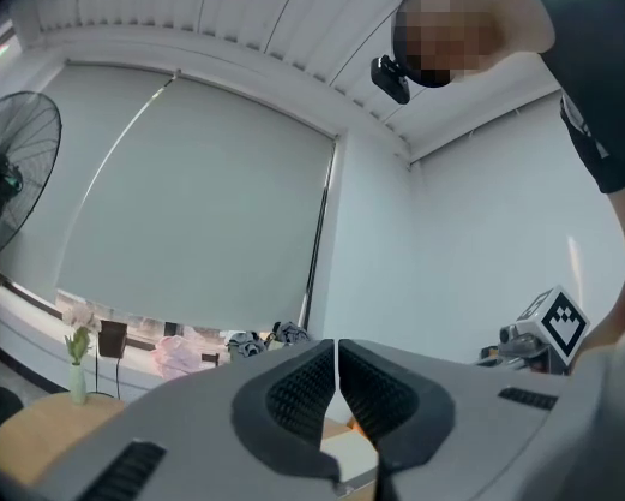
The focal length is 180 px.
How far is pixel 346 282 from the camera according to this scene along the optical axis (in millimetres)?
1241

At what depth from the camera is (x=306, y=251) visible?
1.36 m

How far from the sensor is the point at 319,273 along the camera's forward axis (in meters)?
1.30

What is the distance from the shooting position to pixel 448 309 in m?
1.28

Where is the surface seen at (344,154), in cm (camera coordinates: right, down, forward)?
(27.1, -85.4, 148.0)

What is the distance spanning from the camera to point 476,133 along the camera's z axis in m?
1.31

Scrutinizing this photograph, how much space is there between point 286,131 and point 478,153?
6.319 ft

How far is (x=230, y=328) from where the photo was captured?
104.3cm

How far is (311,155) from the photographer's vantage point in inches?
59.97

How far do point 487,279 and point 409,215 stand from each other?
3.200ft

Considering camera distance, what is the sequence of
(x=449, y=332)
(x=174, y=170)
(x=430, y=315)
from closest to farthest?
(x=174, y=170) < (x=449, y=332) < (x=430, y=315)

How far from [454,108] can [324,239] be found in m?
1.86

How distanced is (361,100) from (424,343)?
2433 millimetres

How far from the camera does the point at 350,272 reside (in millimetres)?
1274

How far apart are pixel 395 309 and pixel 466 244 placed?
0.88 meters

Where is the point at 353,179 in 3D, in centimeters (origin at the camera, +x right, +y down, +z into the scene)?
(33.3, -59.8, 143.6)

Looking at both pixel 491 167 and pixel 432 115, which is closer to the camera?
pixel 491 167

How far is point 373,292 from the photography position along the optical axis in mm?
1338

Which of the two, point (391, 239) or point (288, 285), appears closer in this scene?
point (288, 285)

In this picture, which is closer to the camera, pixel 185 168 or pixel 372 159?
pixel 185 168

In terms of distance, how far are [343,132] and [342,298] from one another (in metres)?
1.55

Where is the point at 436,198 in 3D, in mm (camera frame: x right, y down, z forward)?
(1324, -574, 1657)

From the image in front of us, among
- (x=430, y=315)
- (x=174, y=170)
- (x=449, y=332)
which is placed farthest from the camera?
(x=430, y=315)
